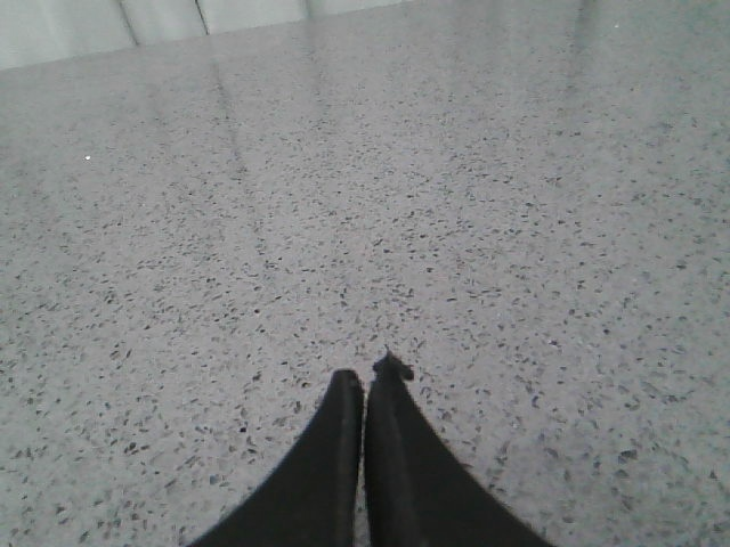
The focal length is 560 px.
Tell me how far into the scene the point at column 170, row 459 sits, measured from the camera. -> 161 mm
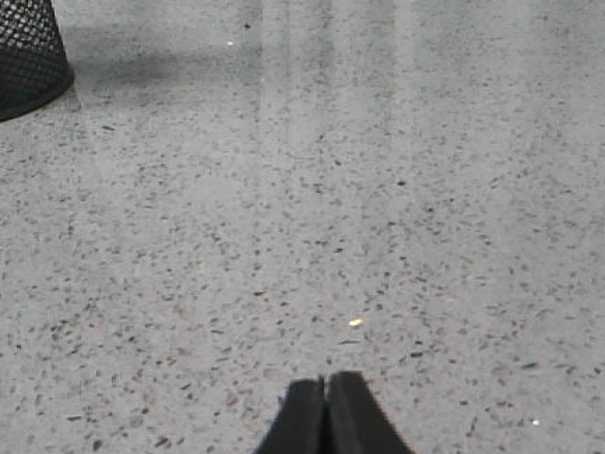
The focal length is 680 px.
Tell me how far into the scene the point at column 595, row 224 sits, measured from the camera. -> 215 mm
